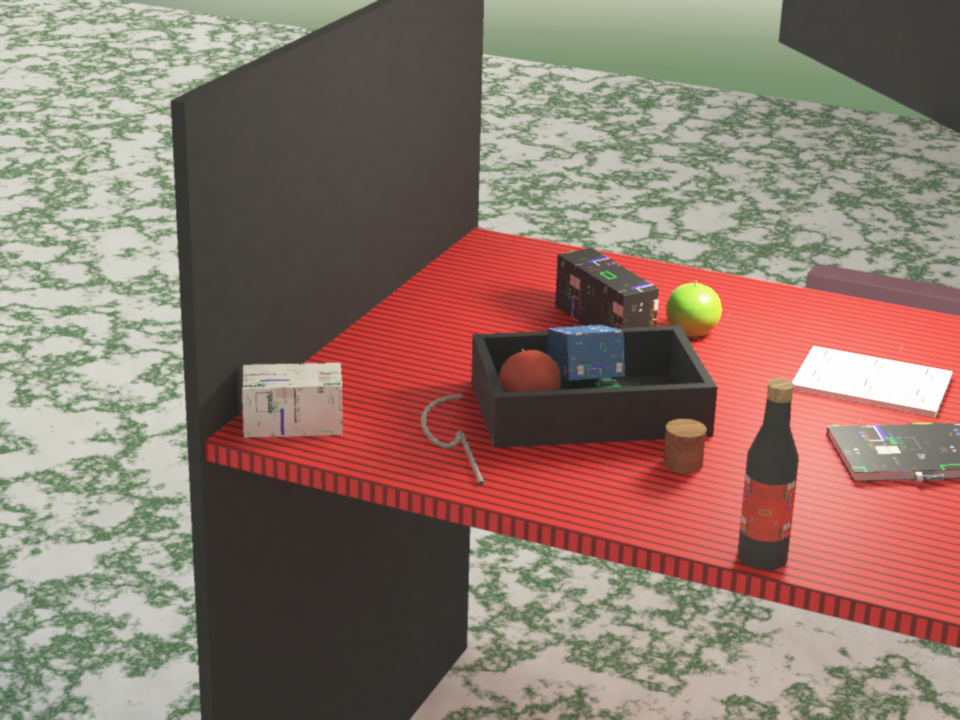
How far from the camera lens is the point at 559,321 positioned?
109.80 inches

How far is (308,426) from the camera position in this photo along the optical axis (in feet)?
7.948

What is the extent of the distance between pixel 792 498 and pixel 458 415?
54.8 cm

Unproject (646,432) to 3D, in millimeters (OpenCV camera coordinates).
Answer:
(223, 97, 2438)

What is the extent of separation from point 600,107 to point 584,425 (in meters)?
4.392

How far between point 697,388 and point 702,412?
38 millimetres

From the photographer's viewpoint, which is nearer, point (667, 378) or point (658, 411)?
point (658, 411)

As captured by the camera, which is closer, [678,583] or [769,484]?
[769,484]

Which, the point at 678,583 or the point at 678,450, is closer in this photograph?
the point at 678,450

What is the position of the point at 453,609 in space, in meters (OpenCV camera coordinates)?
(-0.050, 0.467, 3.409)

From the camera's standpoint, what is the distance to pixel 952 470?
2362 mm

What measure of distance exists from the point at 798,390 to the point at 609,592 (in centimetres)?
121.8

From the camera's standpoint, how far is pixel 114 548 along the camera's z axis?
3.820m

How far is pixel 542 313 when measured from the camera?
281.5 centimetres

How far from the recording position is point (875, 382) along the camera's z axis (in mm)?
2598

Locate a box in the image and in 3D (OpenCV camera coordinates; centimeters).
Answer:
(292, 400), at (-24.7, 5.3, 240.4)

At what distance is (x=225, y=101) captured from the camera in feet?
7.506

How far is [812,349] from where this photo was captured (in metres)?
2.694
